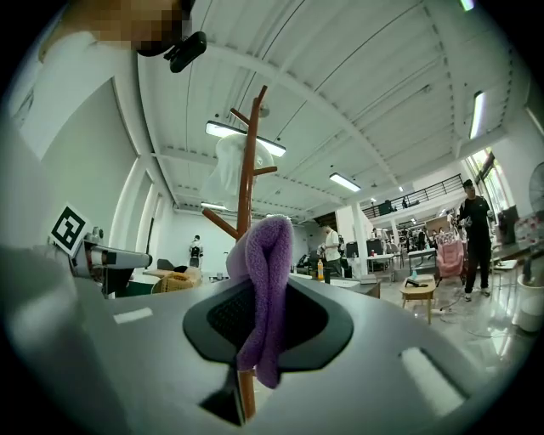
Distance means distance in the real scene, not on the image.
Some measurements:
Going straight from the spot at pixel <369, 261> to the spot at pixel <160, 155> covers 5.81 m.
The spot at pixel <314, 164> lies at roughly 2.54 m from the camera.
The distance from the spot at pixel <314, 164> to the spot at pixel <286, 134> is 1.00 m.
The range from the camera to the spot at pixel <369, 261> is 3.23 m.
The camera is separated from the spot at pixel <160, 155> by 1.81 m.
The depth of the spot at pixel <317, 187> is 3.47 m.
